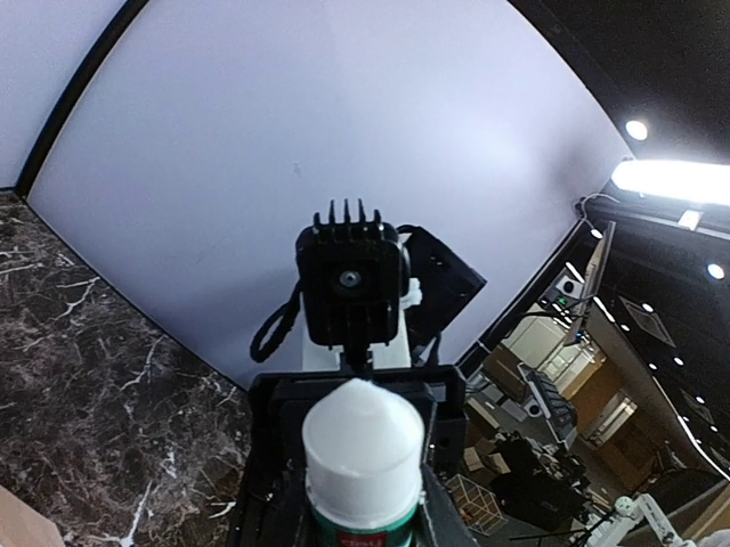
Q1. camera to the surface at [322, 141] distance pls
[A] 1 ft
[B] 2 ft
[C] 4 ft
[D] 7 ft
A1. B

Q2. What's the depth of the surface at [459, 50] in this frame?
[A] 2 ft
[B] 1 ft
A2. A

Q3. Compared with the surface at [226, 294], is the surface at [521, 498] farther from the camera?
[A] No
[B] Yes
A3. B

Q4. I want to know how far the surface at [647, 349] is from the surface at [459, 50].
[A] 20 ft
[B] 10 ft
A4. A

Q5. The surface at [647, 349] nearer to the lens than the surface at [471, 441]?
[A] No
[B] Yes
A5. A

